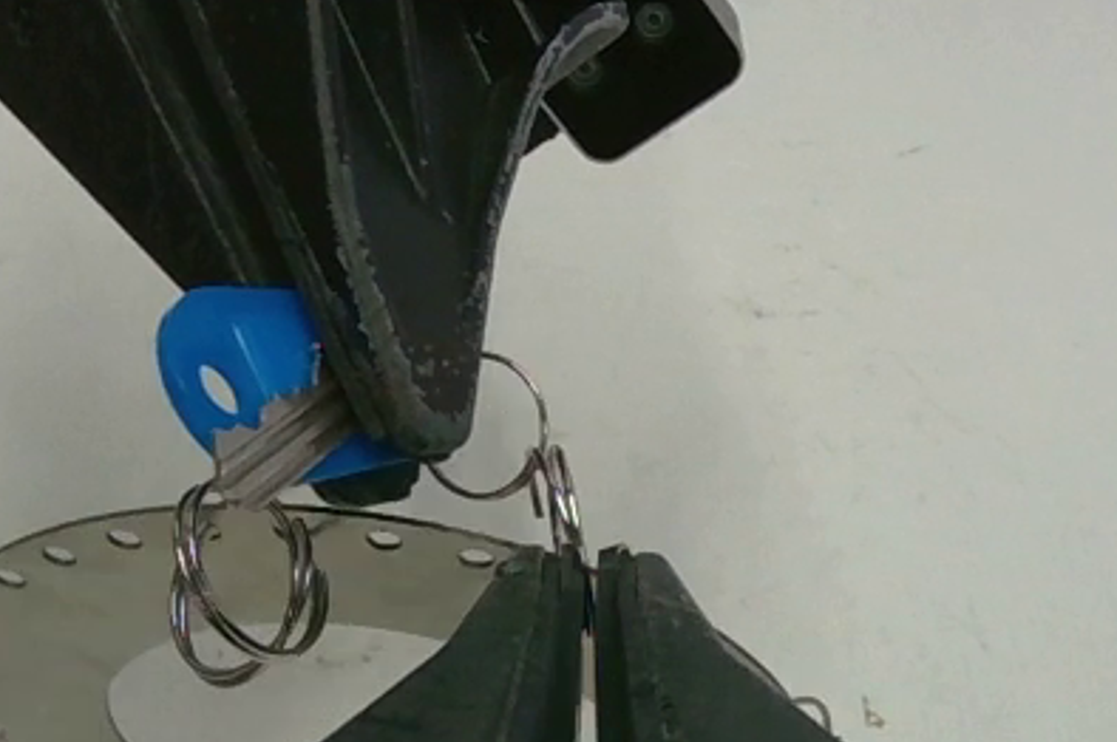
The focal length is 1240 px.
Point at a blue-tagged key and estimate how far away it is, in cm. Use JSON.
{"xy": [248, 383], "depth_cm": 12.1}
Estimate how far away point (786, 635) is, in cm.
39.8
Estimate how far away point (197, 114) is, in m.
0.140
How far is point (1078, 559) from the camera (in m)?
0.444
